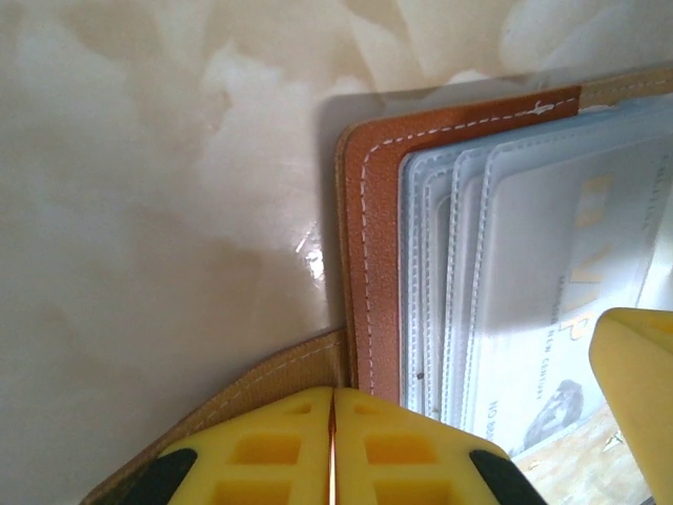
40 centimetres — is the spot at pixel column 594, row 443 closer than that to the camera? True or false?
True.
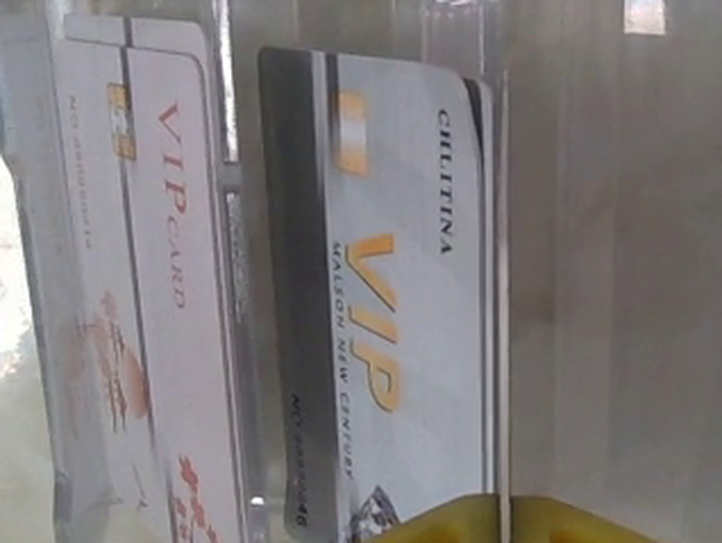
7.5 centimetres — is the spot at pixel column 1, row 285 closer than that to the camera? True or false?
False.
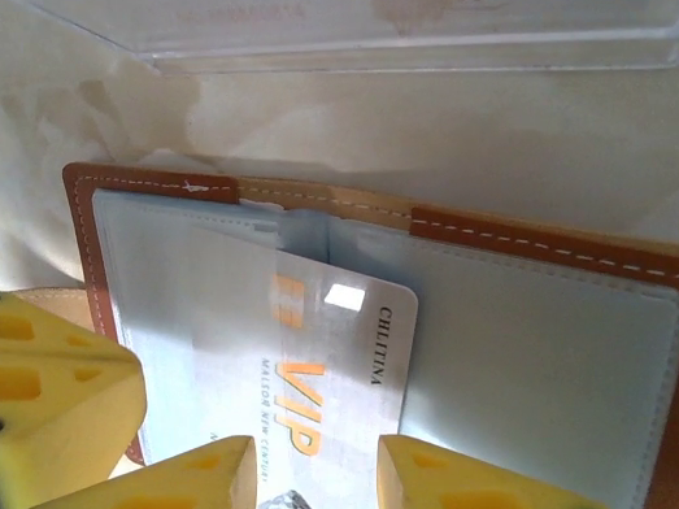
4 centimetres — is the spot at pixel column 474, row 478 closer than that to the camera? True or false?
False.
